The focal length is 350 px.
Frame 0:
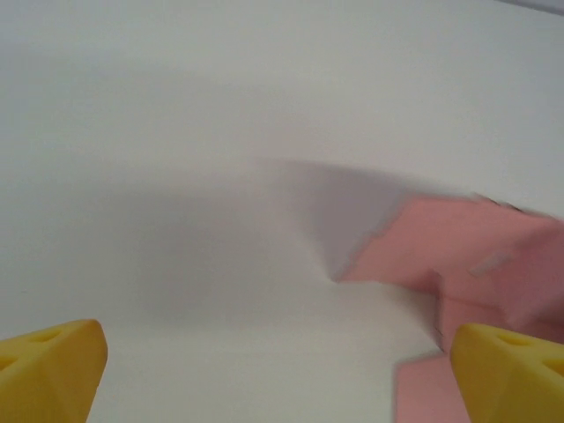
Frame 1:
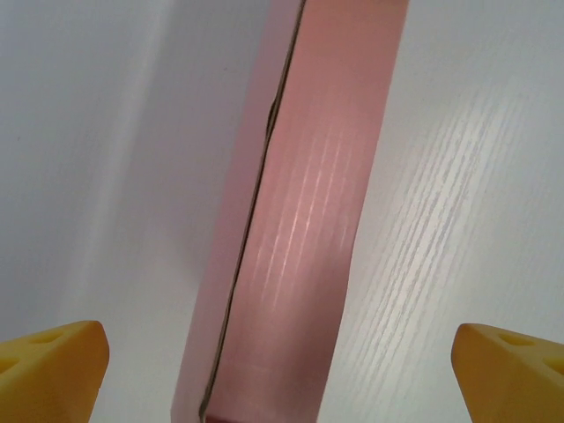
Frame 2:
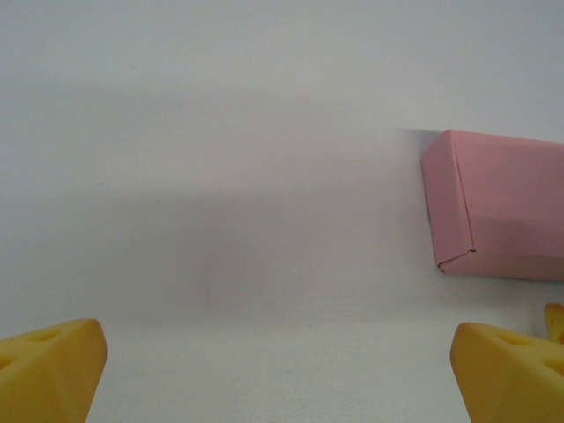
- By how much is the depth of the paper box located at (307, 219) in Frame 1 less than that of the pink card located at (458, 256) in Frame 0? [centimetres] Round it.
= 12
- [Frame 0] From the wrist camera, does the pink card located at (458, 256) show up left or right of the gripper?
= right
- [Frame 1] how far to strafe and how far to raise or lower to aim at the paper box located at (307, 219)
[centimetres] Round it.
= right 1 / up 3
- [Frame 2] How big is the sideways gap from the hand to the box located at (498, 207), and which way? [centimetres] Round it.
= right 15
